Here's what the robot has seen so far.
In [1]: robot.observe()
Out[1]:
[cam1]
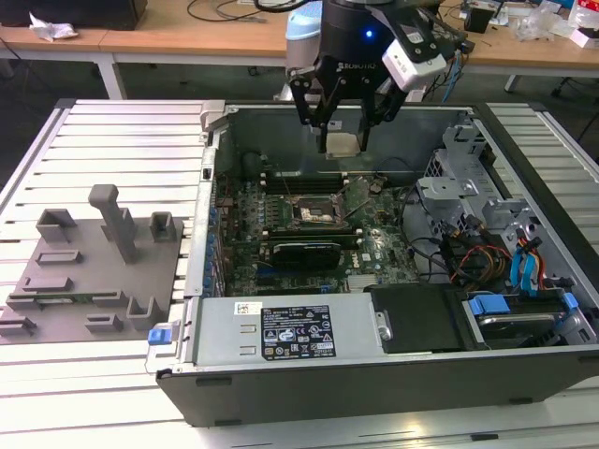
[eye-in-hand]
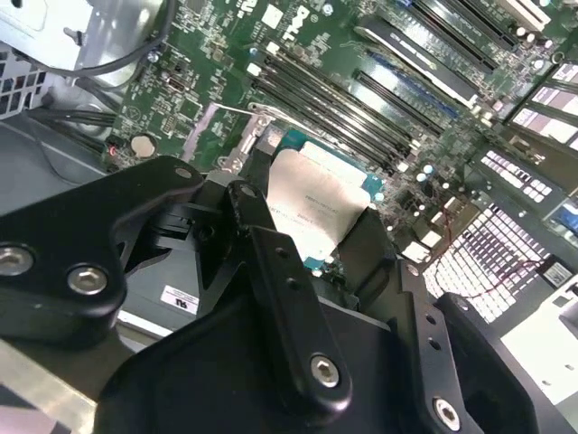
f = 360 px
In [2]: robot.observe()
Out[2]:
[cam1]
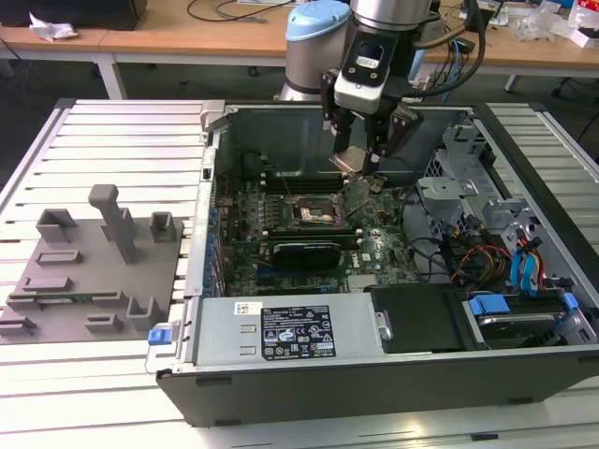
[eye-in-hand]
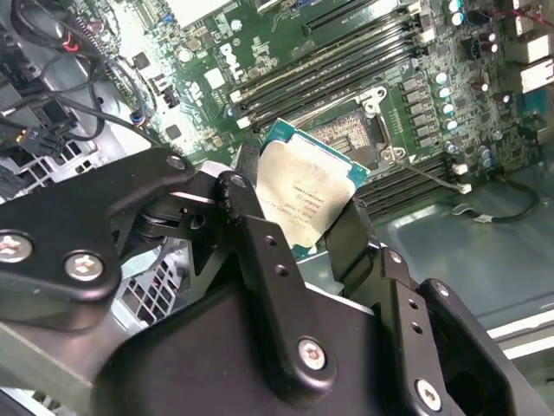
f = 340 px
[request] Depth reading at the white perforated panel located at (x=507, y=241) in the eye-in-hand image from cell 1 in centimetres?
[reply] 27.1cm
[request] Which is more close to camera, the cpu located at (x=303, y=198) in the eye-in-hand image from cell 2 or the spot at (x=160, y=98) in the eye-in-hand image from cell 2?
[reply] the cpu located at (x=303, y=198) in the eye-in-hand image from cell 2
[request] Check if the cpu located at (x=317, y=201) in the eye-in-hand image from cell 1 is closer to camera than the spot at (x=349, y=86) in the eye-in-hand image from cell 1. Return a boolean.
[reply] true
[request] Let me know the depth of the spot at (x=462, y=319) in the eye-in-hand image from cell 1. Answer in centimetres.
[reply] 10.4cm
